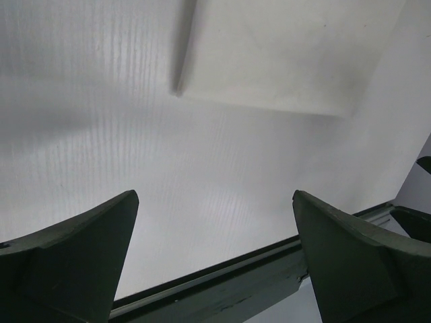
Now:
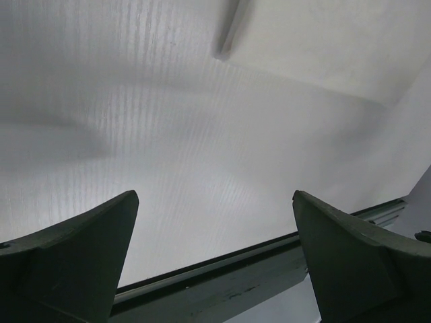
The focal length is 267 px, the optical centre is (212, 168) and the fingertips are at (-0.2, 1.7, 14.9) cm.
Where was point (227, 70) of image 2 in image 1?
[185, 104]
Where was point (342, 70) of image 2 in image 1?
[289, 93]
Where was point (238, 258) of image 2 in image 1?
[226, 270]
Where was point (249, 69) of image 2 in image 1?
[203, 101]
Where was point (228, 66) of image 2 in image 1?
[185, 101]
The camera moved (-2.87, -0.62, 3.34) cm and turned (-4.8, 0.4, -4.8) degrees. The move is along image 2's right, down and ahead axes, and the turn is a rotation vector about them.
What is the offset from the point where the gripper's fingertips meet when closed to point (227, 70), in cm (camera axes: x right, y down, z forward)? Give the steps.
In image 1: (185, 104)
Lens distortion: small
Corrected for the turn = (185, 104) rotated by (4.8, -0.4, 4.8) degrees = (189, 78)
Shift in x = 189 - 227 = -38 px
Pixels from centre = 189 - 212 = -23 px
Depth = (focal length × move right - pixels from centre × move ahead) / shift = (267 × (-2.87) - (-23) × 3.34) / (-38) = (-766.29 - (-76.82)) / (-38) = -689.47 / (-38) = 18.1 cm
Right of the camera = (x - centre x) × depth / focal length = (227 - 212) × 18.1 / 267 = 1.0 cm
Down from the camera = (y - centre y) × depth / focal length = (70 - 168) × 18.1 / 267 = -6.6 cm
From the fingertips = (right, down, depth) - fingertips = (1.0, -6.6, 18.1) - (-0.2, 1.7, 14.9) = (1.2, -8.3, 3.2) cm
Would closing now pinch that exact spot? no
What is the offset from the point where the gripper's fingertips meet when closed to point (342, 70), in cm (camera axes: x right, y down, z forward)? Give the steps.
In image 1: (289, 93)
Lens distortion: small
Corrected for the turn = (289, 93) rotated by (4.8, -0.4, 4.8) degrees = (296, 75)
Shift in x = 296 - 342 = -46 px
Pixels from centre = 296 - 212 = 84 px
Depth = (focal length × move right - pixels from centre × move ahead) / shift = (267 × (-2.87) - 84 × 3.34) / (-46) = (-766.29 - 280.56) / (-46) = -1046.85 / (-46) = 22.8 cm
Right of the camera ≈ 11.4 cm
Down from the camera ≈ -8.6 cm
From the fingertips = (right, down, depth) - fingertips = (11.4, -8.6, 22.8) - (-0.2, 1.7, 14.9) = (11.6, -10.3, 7.9) cm
Would closing now pinch that exact spot? no
